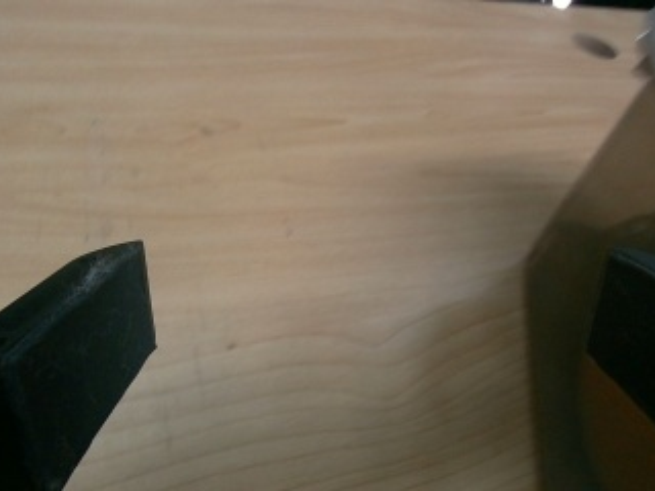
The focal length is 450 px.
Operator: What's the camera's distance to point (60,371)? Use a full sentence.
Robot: The distance between the camera and point (60,371) comes out to 2.5 inches.
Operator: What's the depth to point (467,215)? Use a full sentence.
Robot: From where the picture was taken, point (467,215) is about 10.7 inches away.
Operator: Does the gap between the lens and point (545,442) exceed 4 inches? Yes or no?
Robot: Yes
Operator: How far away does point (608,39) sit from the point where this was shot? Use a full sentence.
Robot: The depth of point (608,39) is 18.6 inches.
